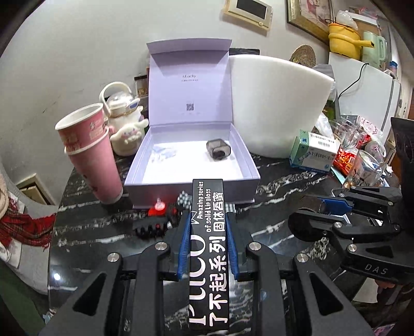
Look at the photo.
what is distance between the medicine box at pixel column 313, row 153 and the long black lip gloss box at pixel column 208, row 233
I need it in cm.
34.7 cm.
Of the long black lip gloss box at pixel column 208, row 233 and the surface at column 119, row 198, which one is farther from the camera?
The surface at column 119, row 198.
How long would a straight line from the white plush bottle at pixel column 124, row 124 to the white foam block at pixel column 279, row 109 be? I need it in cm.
35.7 cm.
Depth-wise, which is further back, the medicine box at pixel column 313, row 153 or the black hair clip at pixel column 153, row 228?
The medicine box.
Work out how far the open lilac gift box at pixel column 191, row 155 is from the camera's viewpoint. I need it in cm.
38.6 cm.
